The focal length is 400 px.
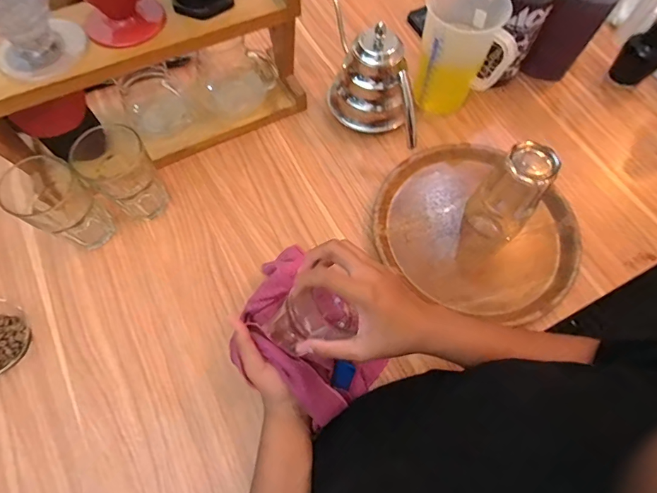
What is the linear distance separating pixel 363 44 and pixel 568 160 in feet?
1.24

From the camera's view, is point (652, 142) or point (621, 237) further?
point (652, 142)

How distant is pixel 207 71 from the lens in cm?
63.3

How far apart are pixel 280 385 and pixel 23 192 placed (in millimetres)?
500

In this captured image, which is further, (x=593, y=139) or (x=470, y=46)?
(x=593, y=139)

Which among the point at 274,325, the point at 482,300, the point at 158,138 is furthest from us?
the point at 158,138

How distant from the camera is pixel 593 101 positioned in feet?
2.29

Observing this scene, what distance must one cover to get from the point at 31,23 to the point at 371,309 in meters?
0.49

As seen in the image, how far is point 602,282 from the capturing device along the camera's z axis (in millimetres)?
563

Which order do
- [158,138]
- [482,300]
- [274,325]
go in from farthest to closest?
[158,138], [482,300], [274,325]

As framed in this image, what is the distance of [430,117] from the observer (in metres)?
0.68

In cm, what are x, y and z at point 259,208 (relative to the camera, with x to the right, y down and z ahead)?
(-10.6, -5.9, 60.9)

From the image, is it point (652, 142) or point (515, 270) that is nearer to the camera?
point (515, 270)

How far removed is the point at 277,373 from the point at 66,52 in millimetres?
454

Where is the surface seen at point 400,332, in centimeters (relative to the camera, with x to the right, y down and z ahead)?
(7.3, 8.7, 40.0)

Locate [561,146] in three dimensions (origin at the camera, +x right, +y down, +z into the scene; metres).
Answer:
(0.388, -0.167, 0.659)

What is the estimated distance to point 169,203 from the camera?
0.61 metres

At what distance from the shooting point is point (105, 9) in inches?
18.26

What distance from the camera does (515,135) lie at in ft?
2.20

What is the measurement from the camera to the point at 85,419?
0.49 meters

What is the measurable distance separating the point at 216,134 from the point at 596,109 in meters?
0.66

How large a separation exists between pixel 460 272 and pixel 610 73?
481mm

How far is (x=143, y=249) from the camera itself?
0.58 m
